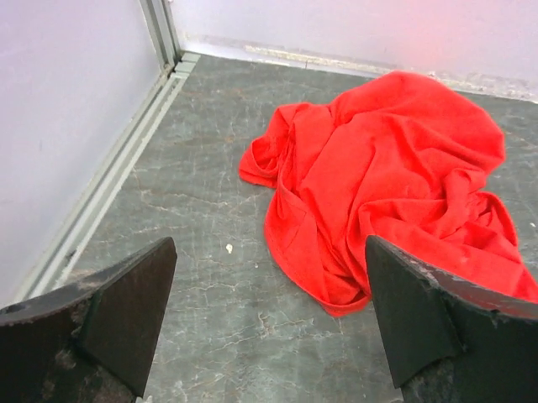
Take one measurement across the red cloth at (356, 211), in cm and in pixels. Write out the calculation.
Actual size ~ 24.4 cm
Opposite edges: (265, 232), (485, 182)
Size in pixels = sqrt((485 - 265)**2 + (232 - 182)**2) = 226 px
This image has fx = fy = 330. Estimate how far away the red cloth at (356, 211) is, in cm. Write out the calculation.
Depth = focal length * actual size / size in pixels = 330 * 24.4 / 226 = 35.6 cm
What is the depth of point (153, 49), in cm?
52.8
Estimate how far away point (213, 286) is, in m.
0.319
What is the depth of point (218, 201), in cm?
37.5
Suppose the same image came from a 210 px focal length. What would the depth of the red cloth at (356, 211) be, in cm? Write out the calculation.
Depth = focal length * actual size / size in pixels = 210 * 24.4 / 226 = 22.7 cm
